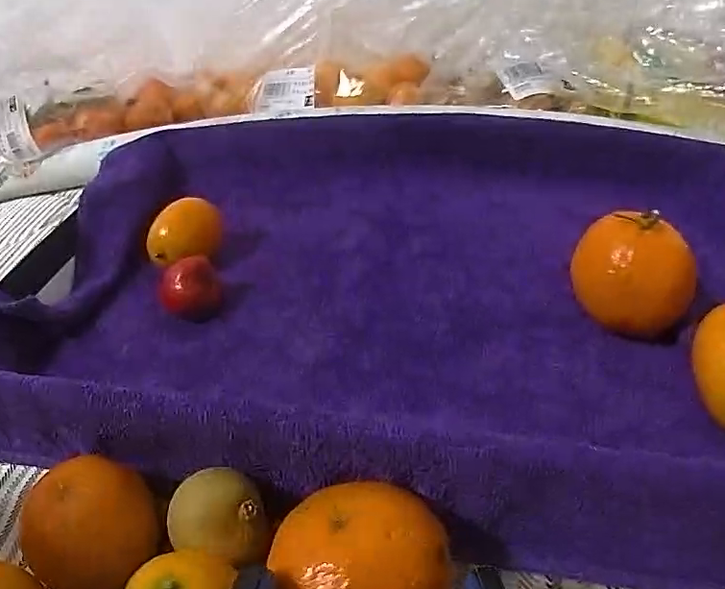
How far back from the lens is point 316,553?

approximately 10.9 centimeters

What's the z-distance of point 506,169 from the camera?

approximately 28.1 centimeters

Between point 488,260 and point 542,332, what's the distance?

approximately 4.7 centimeters

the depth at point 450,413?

approximately 17.2 centimeters

